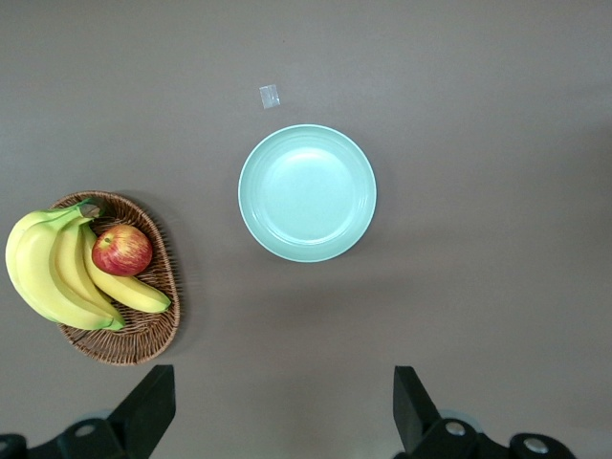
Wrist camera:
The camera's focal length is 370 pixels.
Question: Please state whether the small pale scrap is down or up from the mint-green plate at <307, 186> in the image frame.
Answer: up

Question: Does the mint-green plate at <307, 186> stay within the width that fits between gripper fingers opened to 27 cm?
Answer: yes

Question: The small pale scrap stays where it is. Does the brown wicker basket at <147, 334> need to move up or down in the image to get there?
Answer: up

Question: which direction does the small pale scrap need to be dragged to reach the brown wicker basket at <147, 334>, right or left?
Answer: left

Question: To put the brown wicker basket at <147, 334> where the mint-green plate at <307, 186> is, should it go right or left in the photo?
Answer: right

